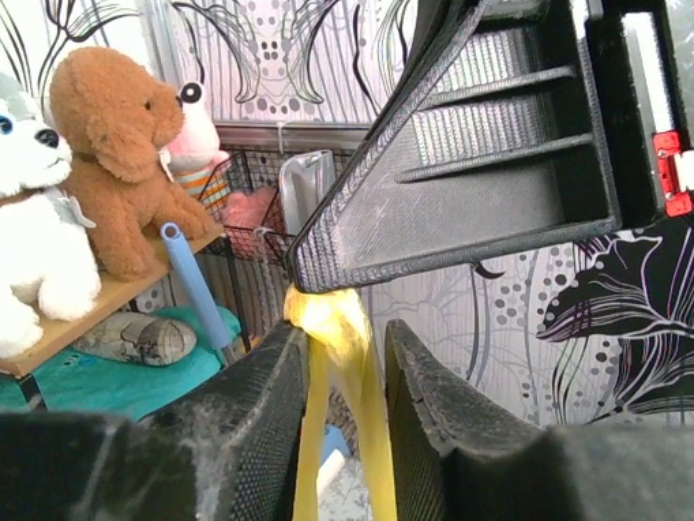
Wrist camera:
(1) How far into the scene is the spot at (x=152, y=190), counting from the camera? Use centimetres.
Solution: 56.8 centimetres
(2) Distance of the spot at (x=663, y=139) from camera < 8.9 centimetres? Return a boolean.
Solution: false
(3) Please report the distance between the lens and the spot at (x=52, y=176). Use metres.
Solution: 0.444 metres
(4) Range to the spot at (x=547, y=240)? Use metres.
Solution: 0.133 metres
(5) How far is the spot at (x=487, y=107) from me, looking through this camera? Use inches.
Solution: 5.0 inches
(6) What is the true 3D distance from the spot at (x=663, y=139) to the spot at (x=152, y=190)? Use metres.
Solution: 0.529 metres
